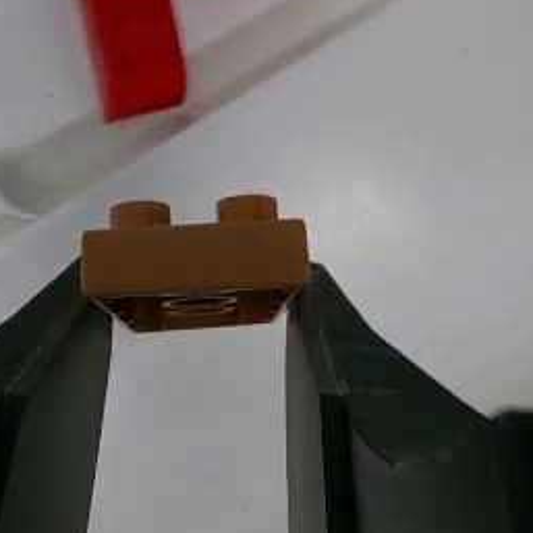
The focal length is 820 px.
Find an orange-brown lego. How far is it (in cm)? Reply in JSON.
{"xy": [227, 272], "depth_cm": 11.4}
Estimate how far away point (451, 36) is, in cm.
38.4
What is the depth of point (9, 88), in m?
0.303
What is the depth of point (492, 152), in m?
0.401
